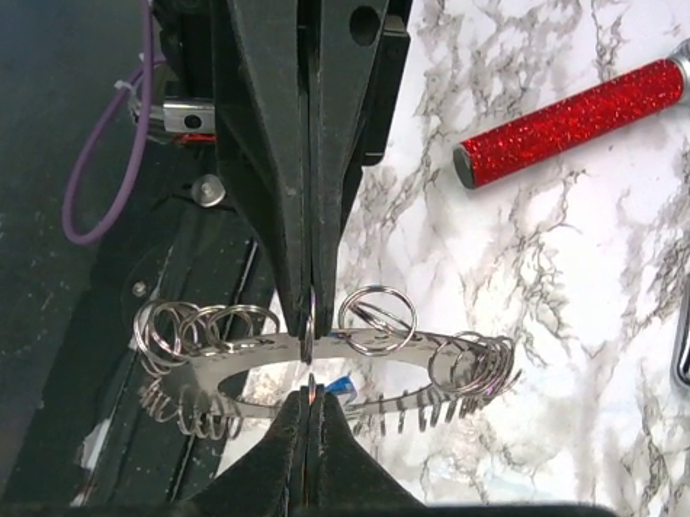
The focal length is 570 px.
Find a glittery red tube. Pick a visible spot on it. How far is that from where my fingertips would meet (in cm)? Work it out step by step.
Where the fingertips would meet: at (314, 404), depth ≈ 14.9 cm
Glittery red tube: at (639, 93), depth ≈ 44.5 cm
Ahead = object depth - fingertip depth = 44.5 - 14.9 = 29.6 cm
Right of the fingertips ≈ 24.4 cm
Down from the fingertips ≈ -20.5 cm
Distance = √(ahead² + right² + down²) = √(29.6² + 24.4² + (-20.5)²) = 43.5 cm
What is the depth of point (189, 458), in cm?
43.5
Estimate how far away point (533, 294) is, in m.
0.44
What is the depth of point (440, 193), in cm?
47.3
